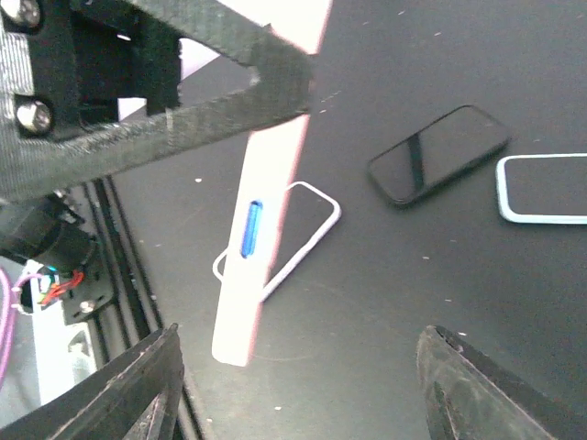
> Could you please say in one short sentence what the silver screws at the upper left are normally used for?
They are normally used to fasten parts together.
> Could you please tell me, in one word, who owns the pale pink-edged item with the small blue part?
Unknown
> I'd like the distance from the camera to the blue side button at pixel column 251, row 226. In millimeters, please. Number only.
107
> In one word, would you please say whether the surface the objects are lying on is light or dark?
Dark
